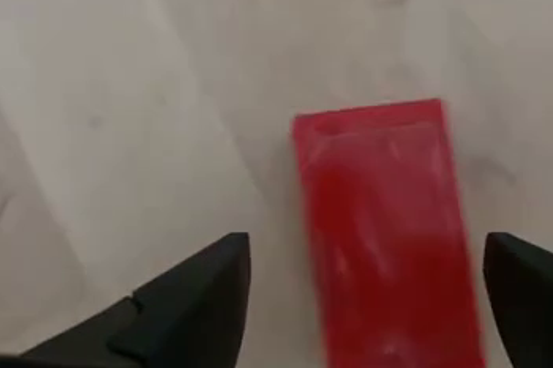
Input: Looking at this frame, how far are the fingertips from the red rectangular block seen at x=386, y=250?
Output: 0.004 m.
